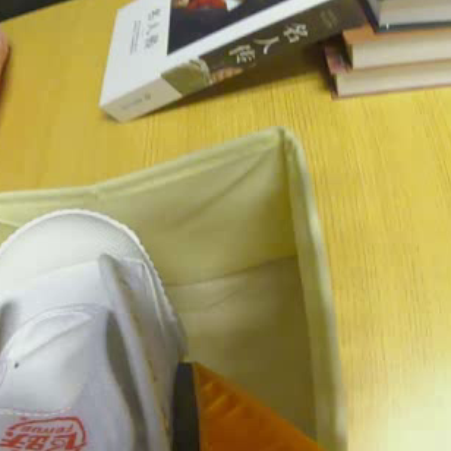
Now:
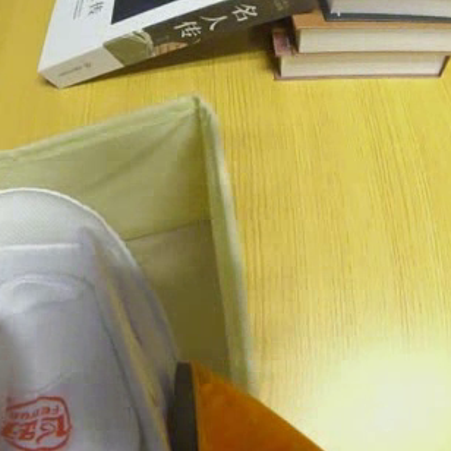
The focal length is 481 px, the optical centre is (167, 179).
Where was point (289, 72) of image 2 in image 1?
[346, 90]
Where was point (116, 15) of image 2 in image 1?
[171, 46]
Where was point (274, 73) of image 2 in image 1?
[332, 92]
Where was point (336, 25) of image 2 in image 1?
[386, 38]
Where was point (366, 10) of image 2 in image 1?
[413, 20]
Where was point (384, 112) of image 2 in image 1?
[444, 120]
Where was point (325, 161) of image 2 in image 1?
[391, 174]
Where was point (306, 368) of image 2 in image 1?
[384, 384]
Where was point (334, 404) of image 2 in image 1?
[413, 420]
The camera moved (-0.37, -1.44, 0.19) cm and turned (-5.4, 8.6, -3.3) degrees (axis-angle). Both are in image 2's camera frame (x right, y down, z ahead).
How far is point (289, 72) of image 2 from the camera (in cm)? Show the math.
Match in image 1: (346, 90)
Lens distortion: too large to triangulate
Depth ≈ 43.2 cm
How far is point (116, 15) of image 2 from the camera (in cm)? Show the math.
Match in image 1: (171, 46)
Lens distortion: too large to triangulate
Depth ≈ 42.1 cm
